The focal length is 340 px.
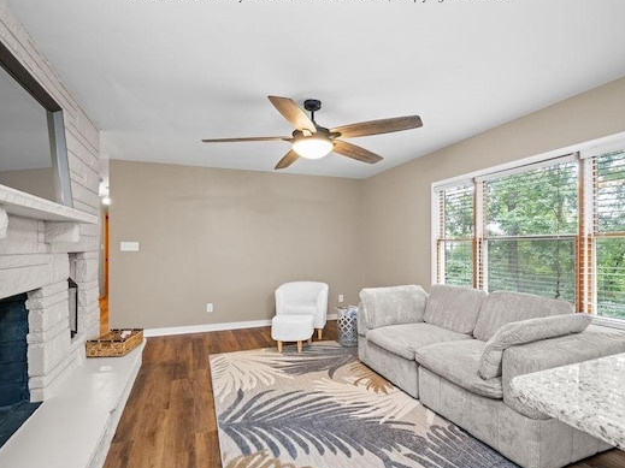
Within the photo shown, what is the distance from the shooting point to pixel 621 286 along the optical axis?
2.47 metres

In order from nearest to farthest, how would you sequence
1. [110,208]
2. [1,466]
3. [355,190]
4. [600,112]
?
1. [1,466]
2. [600,112]
3. [110,208]
4. [355,190]

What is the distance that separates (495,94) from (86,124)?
353 cm

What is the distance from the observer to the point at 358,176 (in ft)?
18.8

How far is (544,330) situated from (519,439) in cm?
67

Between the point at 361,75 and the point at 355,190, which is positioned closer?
the point at 361,75

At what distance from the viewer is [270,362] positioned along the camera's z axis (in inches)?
143

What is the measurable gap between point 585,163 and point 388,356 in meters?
2.27

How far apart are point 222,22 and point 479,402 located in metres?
2.74

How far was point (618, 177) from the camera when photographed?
8.18 feet

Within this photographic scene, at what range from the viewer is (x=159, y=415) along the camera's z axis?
254 centimetres

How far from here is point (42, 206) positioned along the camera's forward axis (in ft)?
5.24

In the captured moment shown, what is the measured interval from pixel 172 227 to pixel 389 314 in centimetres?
324

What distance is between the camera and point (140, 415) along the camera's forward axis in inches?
99.9

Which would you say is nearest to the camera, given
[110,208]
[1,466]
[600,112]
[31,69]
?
[1,466]

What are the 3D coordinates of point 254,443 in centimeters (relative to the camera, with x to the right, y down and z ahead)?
(-37, 135, 217)

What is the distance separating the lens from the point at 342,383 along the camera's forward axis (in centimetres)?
309

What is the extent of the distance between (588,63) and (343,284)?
432cm

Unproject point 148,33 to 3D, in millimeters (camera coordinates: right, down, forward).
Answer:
(-932, -1144, 1992)

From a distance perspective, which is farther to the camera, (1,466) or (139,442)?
(139,442)

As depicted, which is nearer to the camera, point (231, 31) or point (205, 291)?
point (231, 31)

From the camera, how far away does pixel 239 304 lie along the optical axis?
204 inches

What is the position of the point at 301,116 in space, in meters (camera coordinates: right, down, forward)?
(-0.07, -0.81, 2.37)
